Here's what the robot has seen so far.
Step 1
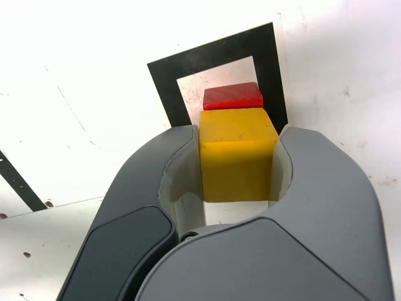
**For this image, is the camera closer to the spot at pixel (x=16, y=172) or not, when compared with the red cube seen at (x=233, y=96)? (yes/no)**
no

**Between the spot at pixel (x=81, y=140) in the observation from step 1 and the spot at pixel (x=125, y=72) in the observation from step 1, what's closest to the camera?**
The spot at pixel (x=125, y=72) in the observation from step 1 is in front.

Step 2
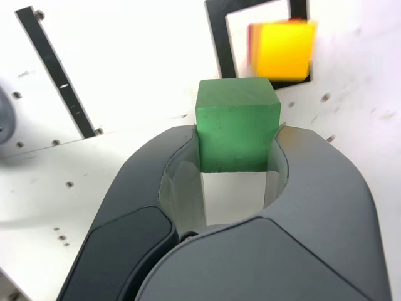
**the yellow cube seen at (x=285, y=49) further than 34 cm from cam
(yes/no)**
no

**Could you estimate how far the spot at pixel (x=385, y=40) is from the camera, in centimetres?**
That's 24.9 cm.

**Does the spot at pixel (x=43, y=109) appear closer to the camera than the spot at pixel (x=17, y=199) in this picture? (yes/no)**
yes

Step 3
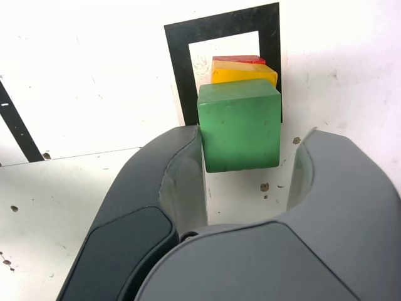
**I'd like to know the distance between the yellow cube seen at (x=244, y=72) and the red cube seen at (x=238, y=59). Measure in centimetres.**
The distance is about 4.1 cm.

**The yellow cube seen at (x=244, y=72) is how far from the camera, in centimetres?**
Looks like 15.7 cm.

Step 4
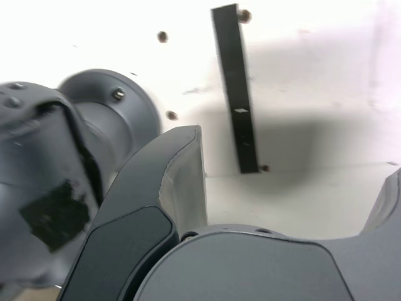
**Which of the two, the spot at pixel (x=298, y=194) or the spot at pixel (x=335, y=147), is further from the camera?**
The spot at pixel (x=298, y=194) lies farther out.

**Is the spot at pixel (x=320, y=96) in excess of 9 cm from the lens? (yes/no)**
yes

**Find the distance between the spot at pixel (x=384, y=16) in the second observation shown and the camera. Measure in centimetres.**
Close to 23.9 cm.

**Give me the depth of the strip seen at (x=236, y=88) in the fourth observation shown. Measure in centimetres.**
20.3 cm, roughly.

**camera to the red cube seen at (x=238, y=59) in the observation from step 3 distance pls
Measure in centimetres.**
19.2 cm.

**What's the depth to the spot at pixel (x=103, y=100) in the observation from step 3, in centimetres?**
It's roughly 24.3 cm from the lens.

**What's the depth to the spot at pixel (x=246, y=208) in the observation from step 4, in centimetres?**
Maybe 27.2 cm.

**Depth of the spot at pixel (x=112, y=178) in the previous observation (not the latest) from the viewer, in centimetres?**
The depth is 28.6 cm.

